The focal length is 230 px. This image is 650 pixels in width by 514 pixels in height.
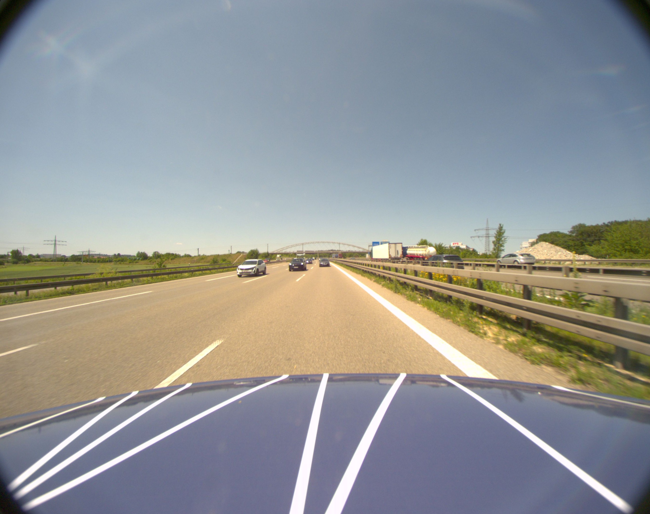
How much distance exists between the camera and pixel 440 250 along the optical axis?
1400 inches

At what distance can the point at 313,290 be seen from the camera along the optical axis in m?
11.7

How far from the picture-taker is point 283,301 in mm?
8993

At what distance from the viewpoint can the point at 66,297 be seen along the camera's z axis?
1194 cm

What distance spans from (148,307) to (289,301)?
17.7 ft

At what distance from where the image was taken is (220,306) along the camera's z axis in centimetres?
853

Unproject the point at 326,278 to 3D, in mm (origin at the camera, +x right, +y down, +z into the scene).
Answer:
(50, 1497, 17713)

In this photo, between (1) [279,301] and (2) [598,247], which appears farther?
(2) [598,247]

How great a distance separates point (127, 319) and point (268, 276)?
15.0 meters

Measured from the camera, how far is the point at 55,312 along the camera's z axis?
8.39 meters

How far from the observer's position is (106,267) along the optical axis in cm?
1637

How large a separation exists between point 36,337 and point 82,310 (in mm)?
3769

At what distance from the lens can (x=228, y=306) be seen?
843 cm

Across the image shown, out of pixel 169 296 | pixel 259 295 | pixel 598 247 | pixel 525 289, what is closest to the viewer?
pixel 525 289

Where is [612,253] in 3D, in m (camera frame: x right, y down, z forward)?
(55.40, -1.24, 44.22)

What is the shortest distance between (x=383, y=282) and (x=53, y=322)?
12.7 metres

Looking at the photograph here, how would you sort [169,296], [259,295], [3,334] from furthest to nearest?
[169,296]
[259,295]
[3,334]

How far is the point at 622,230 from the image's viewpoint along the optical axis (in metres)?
41.3

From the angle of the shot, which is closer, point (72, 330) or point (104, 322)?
point (72, 330)

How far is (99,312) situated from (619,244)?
7051 centimetres

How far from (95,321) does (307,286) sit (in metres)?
8.89

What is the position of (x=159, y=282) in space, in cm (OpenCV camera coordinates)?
(-1367, 187, 1875)

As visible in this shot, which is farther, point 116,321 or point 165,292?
point 165,292
